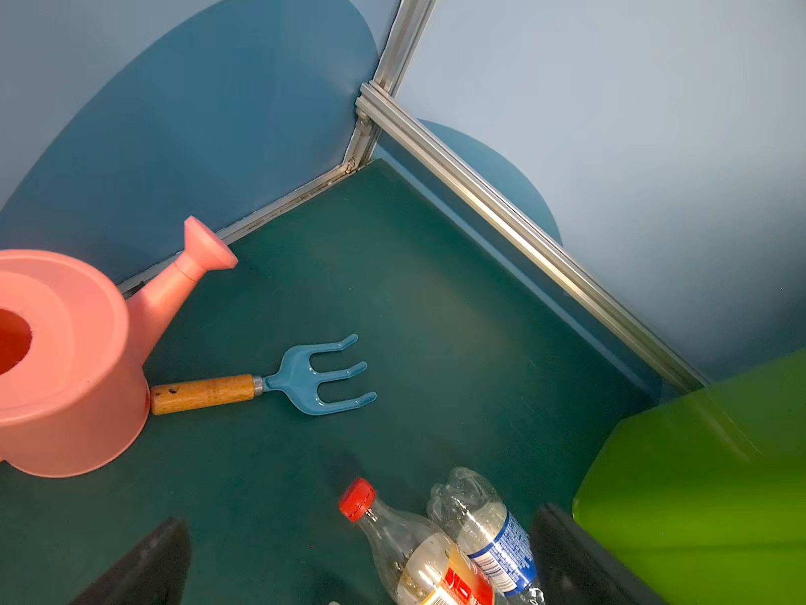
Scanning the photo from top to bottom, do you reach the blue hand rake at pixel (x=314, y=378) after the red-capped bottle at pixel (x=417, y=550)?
no
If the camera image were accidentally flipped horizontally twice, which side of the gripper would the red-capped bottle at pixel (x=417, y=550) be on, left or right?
right
